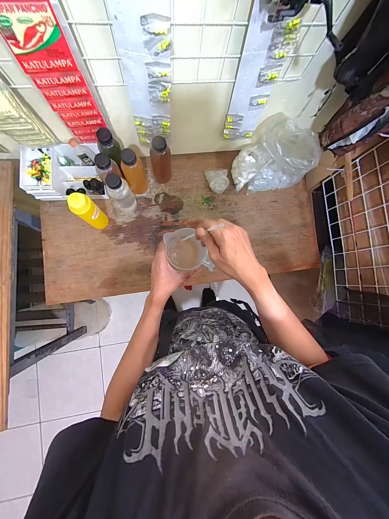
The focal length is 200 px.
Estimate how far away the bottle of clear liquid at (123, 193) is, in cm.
64.6
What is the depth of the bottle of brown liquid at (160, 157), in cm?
67.3
